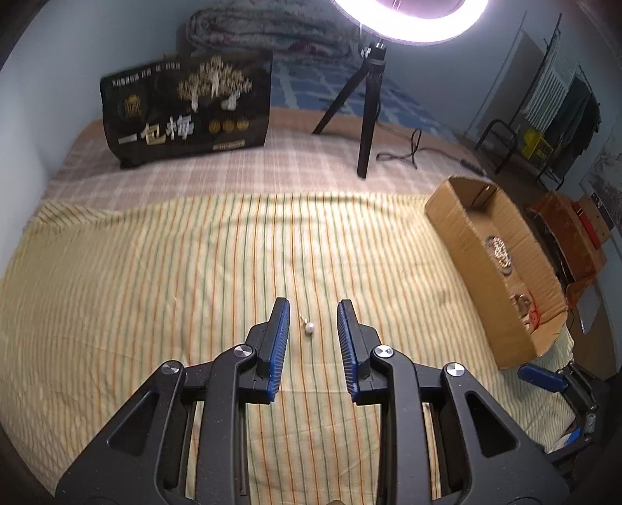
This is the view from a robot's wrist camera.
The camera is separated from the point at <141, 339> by 15.3 cm.
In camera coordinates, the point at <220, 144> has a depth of 30.0 cm.
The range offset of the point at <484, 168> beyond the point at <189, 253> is 117.4 cm.
